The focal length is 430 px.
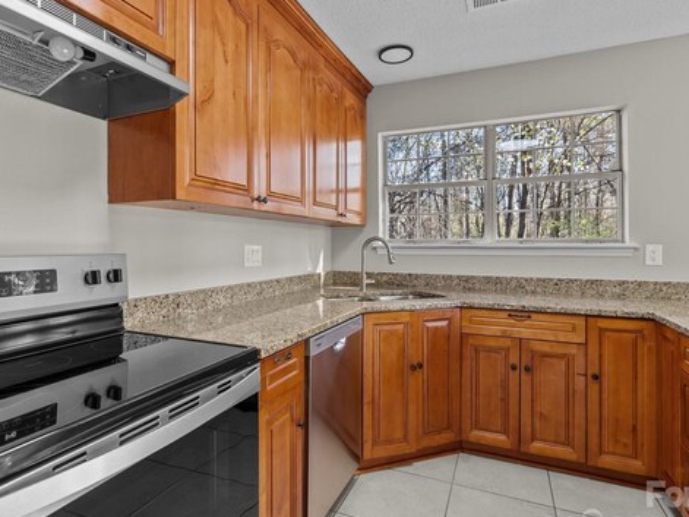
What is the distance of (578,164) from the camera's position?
2.79 m

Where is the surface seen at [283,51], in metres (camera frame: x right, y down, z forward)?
(-0.29, -0.97, 2.01)

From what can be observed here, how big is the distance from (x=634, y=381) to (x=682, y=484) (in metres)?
0.43

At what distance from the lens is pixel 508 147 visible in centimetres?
293

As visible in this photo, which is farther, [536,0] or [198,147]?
[536,0]

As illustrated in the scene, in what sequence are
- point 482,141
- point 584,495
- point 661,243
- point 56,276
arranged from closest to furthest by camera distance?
1. point 56,276
2. point 584,495
3. point 661,243
4. point 482,141

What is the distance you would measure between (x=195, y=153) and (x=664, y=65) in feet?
8.80

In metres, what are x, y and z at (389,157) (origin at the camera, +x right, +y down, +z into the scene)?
(0.34, -0.76, 3.24)

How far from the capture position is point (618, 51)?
2.60 meters

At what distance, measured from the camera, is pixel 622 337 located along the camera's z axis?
6.92 ft

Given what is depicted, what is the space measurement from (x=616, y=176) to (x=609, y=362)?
1211 millimetres

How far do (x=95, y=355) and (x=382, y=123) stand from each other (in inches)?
100

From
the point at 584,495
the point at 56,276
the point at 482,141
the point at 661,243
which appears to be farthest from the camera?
the point at 482,141

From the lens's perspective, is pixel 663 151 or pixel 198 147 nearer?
pixel 198 147

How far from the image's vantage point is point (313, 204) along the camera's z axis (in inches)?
90.7

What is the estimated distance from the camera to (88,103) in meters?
1.38

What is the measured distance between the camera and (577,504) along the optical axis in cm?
198

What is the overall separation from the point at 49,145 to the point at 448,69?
2.43 metres

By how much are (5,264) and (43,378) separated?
1.21 feet

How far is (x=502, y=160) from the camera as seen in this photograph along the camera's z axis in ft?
9.69

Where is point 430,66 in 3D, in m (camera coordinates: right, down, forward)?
(0.56, -1.26, 2.83)

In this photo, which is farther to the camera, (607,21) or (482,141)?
(482,141)

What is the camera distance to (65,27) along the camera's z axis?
94 cm
